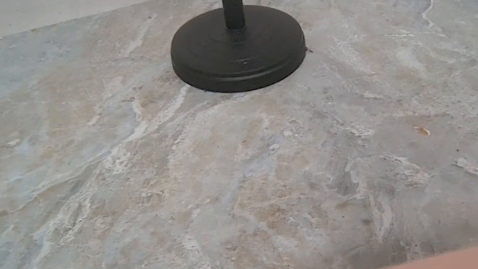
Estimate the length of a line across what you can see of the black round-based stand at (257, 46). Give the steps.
Real span ~ 11.0 cm
Edge pixels: (171, 57), (304, 41)
Span in pixels = sqrt((304 - 171)**2 + (57 - 41)**2) = 134 px
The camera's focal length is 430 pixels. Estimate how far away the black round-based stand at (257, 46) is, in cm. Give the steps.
Depth = focal length * real span / span in pixels = 430 * 11.0 / 134 = 35.3 cm
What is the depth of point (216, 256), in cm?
23.5
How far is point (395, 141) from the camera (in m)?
0.294
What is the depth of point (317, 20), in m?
0.418
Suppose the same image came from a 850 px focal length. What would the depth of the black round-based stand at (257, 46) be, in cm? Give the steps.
Depth = focal length * real span / span in pixels = 850 * 11.0 / 134 = 69.8 cm
